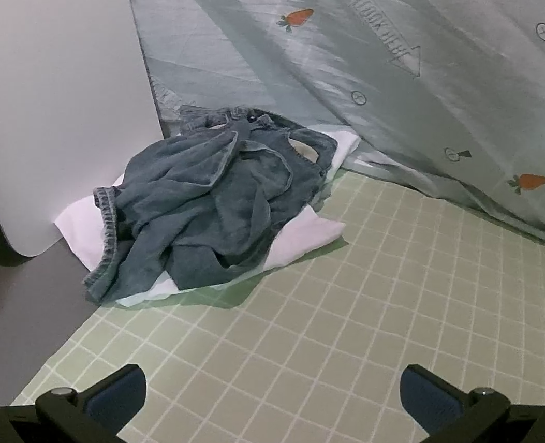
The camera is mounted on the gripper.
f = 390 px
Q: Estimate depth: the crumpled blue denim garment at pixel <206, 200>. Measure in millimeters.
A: About 469 mm
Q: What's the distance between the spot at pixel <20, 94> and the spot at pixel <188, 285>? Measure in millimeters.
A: About 389 mm
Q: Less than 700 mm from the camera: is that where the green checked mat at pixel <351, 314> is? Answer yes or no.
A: Yes
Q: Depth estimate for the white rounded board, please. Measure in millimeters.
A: About 467 mm
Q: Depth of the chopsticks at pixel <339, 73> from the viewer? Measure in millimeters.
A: I can't spot any chopsticks.
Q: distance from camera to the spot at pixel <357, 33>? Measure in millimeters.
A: About 563 mm
